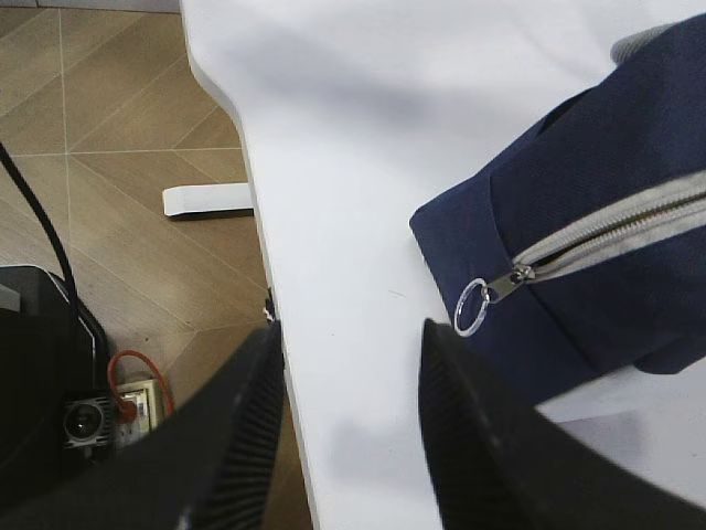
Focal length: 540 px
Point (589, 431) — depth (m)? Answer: ~0.360 m
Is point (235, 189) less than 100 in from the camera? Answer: yes
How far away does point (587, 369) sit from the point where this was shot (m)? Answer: ~0.243 m
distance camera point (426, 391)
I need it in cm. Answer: ~11.2 cm
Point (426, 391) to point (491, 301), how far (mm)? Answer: ~163 mm
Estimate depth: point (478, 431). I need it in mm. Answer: ~77 mm
